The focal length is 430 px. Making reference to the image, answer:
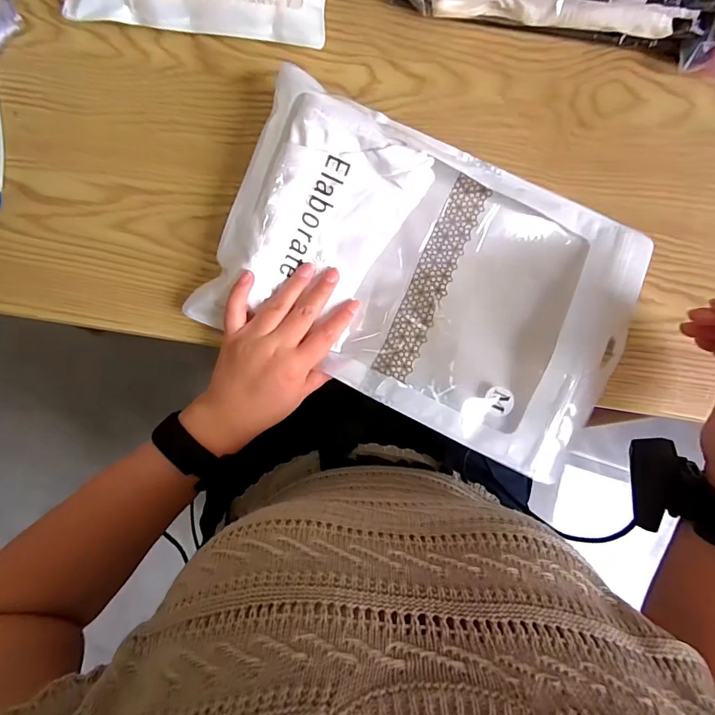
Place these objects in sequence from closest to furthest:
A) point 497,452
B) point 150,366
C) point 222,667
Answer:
point 222,667, point 497,452, point 150,366

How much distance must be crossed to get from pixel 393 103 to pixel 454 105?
0.058 meters

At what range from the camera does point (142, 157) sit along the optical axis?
0.400 meters

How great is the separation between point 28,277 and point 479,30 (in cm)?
47.6

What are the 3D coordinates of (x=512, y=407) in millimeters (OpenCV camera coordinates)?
(128, 41, 354)

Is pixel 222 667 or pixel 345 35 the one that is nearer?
pixel 222 667

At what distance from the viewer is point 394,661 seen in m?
0.186

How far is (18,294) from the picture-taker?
0.381 meters

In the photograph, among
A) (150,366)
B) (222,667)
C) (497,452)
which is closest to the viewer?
(222,667)

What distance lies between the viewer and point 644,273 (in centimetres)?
37.2

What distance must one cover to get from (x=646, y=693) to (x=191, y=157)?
48.3 cm

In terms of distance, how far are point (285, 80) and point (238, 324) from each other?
0.678 feet

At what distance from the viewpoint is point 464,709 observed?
17.2 centimetres

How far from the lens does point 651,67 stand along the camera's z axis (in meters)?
0.403

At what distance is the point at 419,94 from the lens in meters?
0.406

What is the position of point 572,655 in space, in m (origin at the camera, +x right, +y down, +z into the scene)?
(0.098, 0.136, 0.196)

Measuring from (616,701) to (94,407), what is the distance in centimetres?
143.9

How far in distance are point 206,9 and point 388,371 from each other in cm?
36.2

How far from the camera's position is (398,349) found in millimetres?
370

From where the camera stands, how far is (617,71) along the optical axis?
403 millimetres

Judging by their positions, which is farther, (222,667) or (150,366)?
(150,366)

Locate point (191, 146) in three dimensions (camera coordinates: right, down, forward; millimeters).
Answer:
(-154, -196, 398)

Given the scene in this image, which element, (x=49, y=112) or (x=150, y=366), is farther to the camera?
(x=150, y=366)
